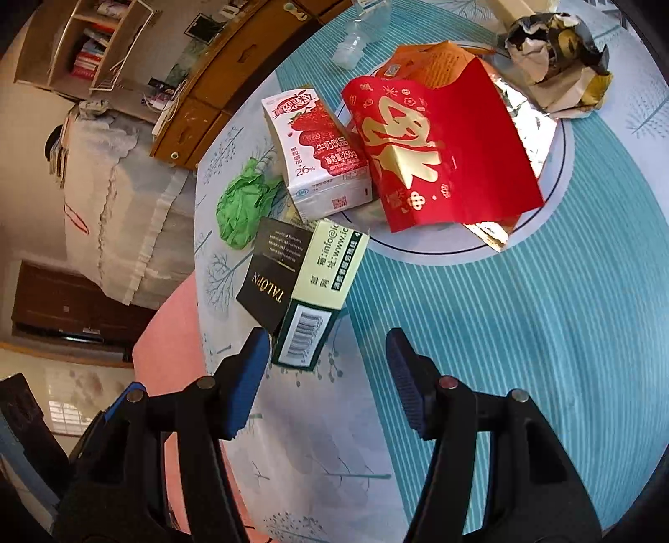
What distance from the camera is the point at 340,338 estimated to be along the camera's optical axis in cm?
17.5

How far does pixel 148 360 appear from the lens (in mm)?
1039

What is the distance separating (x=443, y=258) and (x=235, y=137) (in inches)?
14.45

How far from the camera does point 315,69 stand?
26.1 cm

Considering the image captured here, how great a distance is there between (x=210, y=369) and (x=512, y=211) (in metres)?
0.353

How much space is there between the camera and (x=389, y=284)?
0.159 m

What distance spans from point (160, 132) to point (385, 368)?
1158 millimetres

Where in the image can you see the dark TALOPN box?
[289,283]

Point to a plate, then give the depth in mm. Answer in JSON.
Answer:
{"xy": [524, 227], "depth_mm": 109}

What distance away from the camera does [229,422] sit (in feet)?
0.216

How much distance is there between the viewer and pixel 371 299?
165mm

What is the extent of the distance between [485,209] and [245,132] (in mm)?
345

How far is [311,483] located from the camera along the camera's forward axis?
16.4 cm

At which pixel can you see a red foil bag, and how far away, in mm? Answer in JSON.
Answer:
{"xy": [439, 155], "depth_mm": 118}

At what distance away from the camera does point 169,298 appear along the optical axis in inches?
32.83

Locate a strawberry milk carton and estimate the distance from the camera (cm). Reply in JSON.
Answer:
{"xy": [318, 150], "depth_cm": 15.3}

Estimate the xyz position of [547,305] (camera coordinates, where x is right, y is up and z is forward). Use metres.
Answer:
(0.112, -0.022, 0.095)

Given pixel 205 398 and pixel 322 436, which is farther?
pixel 322 436

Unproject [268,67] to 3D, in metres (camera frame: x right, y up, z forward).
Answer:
(-0.211, 0.693, 0.703)

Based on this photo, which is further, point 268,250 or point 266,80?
point 266,80

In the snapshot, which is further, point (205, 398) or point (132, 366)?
point (132, 366)
